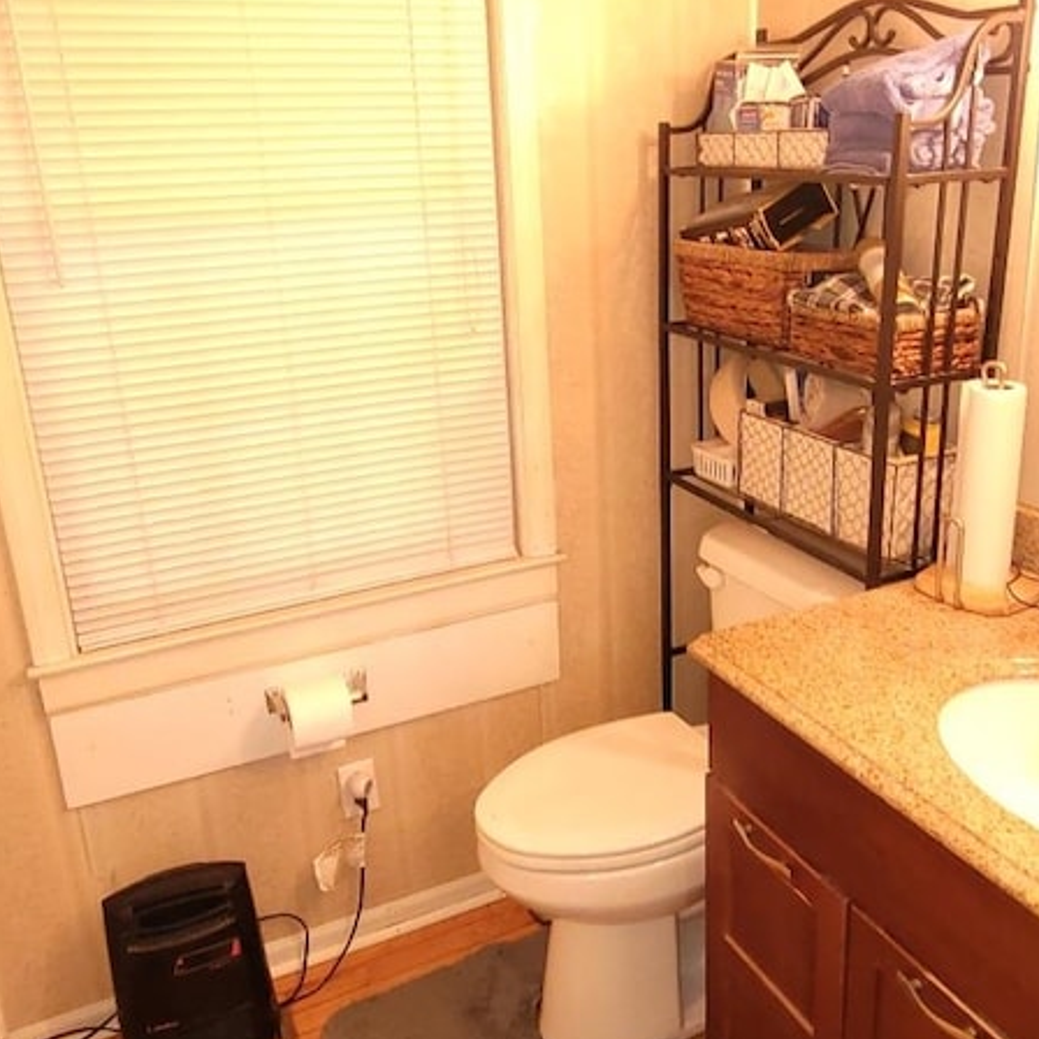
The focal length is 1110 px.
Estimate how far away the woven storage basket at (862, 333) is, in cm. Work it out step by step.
Opposite edges: (788, 334), (981, 342)
Physical size ≈ 28.5 cm
Apparent size = √((981 - 788)² + (342 - 334)²) = 193 px
Depth = focal length · physical size / apparent size = 1110 · 28.5 / 193 = 163.9 cm
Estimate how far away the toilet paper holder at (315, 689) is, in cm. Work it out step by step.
Opposite edges: (267, 709), (368, 684)
Physical size ≈ 19.0 cm
Apparent size = √((368 - 267)² + (709 - 684)²) = 104 px
Depth = focal length · physical size / apparent size = 1110 · 19.0 / 104 = 202.8 cm
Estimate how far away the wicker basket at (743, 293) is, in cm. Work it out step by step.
Opposite edges: (673, 250), (833, 269)
Physical size ≈ 27.1 cm
Apparent size = √((833 - 673)² + (269 - 250)²) = 161 px
Depth = focal length · physical size / apparent size = 1110 · 27.1 / 161 = 186.8 cm
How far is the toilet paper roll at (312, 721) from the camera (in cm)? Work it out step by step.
Opposite edges: (268, 713), (357, 693)
Physical size ≈ 16.3 cm
Apparent size = √((357 - 268)² + (713 - 693)²) = 91 px
Depth = focal length · physical size / apparent size = 1110 · 16.3 / 91 = 198.8 cm
